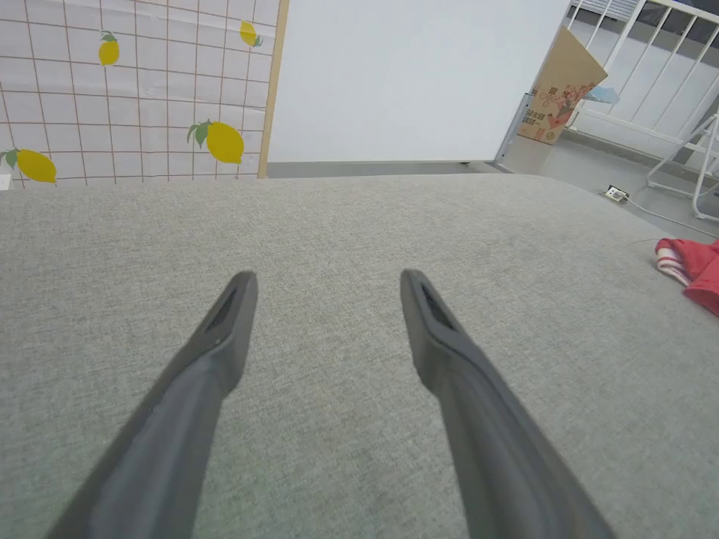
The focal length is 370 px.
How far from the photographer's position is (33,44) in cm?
46.1

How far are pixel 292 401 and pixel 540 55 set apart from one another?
168.2 centimetres

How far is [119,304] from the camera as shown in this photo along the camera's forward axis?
138mm

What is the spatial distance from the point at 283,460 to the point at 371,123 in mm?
1161

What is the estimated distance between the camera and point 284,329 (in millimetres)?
152

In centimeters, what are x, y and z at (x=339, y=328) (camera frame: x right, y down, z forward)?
(-0.9, 2.6, 16.2)

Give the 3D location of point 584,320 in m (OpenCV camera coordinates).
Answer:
(0.131, 0.030, 0.230)

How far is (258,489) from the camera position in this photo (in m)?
0.10

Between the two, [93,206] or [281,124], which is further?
[281,124]

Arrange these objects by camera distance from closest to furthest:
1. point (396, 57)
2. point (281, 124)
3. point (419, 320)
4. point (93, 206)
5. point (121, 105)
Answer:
point (419, 320) < point (93, 206) < point (121, 105) < point (281, 124) < point (396, 57)

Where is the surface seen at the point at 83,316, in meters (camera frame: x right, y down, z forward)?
(-0.106, 0.018, 0.128)

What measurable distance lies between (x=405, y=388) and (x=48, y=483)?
11.7 cm

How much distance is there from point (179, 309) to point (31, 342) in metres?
0.05

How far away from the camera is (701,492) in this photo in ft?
0.51

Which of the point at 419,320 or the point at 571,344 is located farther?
the point at 571,344

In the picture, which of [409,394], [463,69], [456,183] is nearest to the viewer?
[409,394]

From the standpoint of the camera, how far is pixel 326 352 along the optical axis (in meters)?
0.15

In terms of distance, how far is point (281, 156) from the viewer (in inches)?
40.54

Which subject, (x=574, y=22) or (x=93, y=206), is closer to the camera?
(x=93, y=206)

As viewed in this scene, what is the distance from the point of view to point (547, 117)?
2447mm

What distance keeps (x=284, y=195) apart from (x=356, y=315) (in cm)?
13.4

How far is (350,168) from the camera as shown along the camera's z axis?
1208 millimetres

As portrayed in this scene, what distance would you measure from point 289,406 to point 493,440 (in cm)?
7.8
